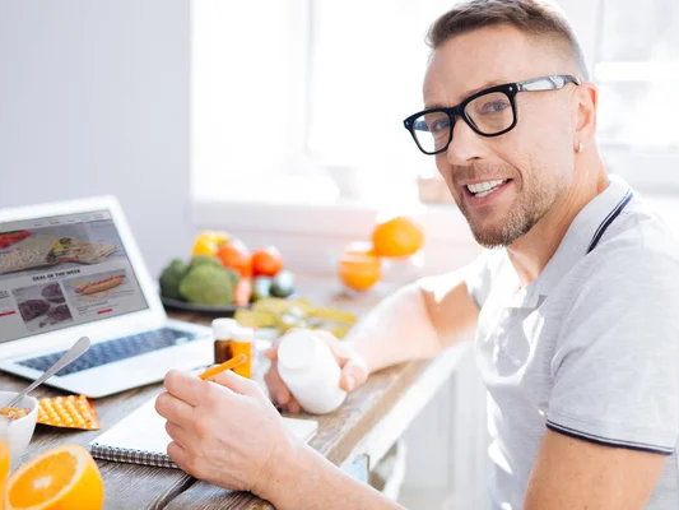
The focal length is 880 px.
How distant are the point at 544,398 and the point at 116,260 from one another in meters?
0.81

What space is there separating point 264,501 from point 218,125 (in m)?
1.63

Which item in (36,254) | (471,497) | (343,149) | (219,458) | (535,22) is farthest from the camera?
(343,149)

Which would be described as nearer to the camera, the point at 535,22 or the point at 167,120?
the point at 535,22

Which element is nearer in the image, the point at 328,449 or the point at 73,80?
the point at 328,449

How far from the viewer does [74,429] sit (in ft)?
3.78

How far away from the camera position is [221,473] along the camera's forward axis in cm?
99

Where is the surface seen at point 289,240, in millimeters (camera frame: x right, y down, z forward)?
(-130, -38, 2307)

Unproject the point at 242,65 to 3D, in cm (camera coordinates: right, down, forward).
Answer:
(-28, -55, 255)

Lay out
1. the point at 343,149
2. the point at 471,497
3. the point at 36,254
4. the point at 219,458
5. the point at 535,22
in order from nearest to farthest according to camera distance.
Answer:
the point at 219,458, the point at 535,22, the point at 36,254, the point at 471,497, the point at 343,149

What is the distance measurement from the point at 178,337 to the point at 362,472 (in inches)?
17.2

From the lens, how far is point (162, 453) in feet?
3.47

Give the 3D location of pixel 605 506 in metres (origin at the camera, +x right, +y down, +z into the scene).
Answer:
(0.27, 0.25, 0.89)

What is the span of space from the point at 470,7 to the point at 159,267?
4.81 feet

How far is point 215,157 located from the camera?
2465 millimetres

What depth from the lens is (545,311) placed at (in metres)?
1.11

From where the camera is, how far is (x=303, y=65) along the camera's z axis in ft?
8.96

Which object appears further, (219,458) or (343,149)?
(343,149)

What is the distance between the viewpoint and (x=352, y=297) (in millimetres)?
1947

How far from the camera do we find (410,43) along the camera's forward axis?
257 centimetres

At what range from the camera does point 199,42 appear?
2.34 metres

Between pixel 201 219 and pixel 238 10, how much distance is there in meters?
0.63

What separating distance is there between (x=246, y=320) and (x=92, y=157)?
39.1 inches
